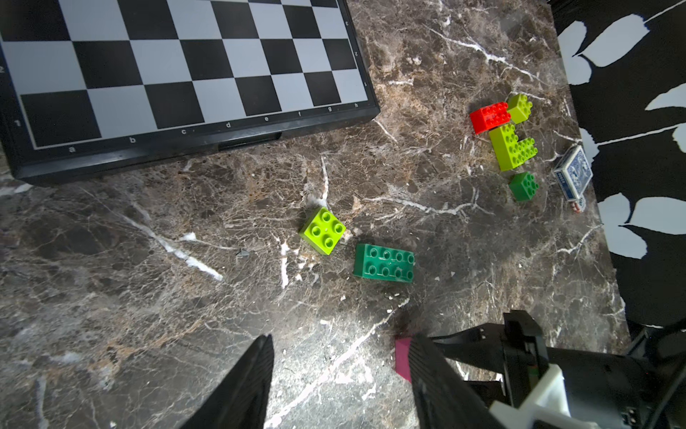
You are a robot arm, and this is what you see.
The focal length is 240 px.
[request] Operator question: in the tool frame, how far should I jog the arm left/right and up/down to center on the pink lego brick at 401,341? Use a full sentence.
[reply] The alignment correction needed for the pink lego brick at 401,341 in gripper coordinates is 0.070 m right and 0.152 m down.
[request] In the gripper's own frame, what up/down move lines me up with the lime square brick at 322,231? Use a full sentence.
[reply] The gripper's vertical error to the lime square brick at 322,231, expressed in its own frame, is 0.033 m down.
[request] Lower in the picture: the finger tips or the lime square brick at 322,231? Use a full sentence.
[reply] In the picture, the finger tips appear lower than the lime square brick at 322,231.
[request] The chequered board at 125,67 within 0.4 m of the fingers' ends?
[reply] yes
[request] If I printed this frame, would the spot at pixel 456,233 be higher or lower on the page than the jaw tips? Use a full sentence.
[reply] In the frame, the spot at pixel 456,233 appears higher than the jaw tips.
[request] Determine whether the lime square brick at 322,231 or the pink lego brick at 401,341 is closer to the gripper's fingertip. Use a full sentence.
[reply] Between the pink lego brick at 401,341 and the lime square brick at 322,231, the end-of-arm tool is nearest to the lime square brick.
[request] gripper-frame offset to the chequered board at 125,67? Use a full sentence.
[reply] Measured from the fingertips in the gripper's frame, the chequered board at 125,67 lies 0.149 m left, 0.094 m up and 0.130 m forward.
